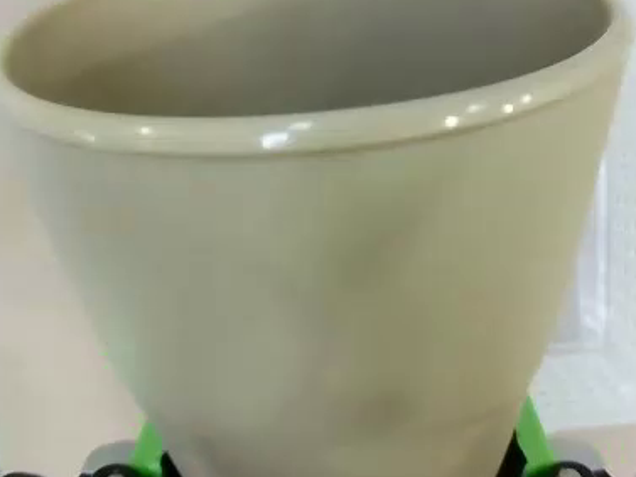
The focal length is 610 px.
the spot at [49, 326] z-depth = 14.2 in
the spot at [44, 449] depth from viewpoint = 14.5 in
proximity winner the spot at [582, 459] vs the spot at [609, 341] = the spot at [582, 459]
the spot at [618, 199] camera distance = 12.0 in
measured depth of the spot at [581, 267] = 12.2 in
viewer distance to the spot at [635, 142] = 11.7 in
